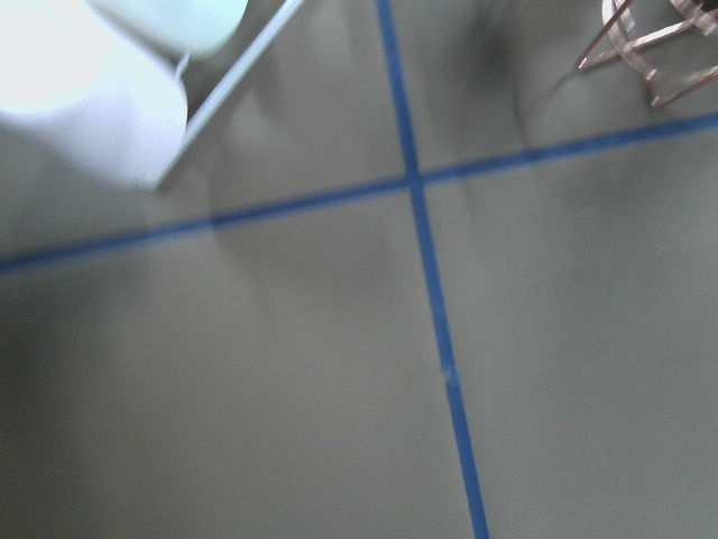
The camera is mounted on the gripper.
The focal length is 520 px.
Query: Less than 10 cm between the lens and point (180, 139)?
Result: no
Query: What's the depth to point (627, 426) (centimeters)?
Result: Roughly 35.6 cm.
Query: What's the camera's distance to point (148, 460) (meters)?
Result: It's 0.377 m away.
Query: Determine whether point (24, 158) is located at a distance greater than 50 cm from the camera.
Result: no
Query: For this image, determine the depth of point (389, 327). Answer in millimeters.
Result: Around 365 mm.
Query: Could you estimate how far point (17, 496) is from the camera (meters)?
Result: About 0.383 m from the camera.
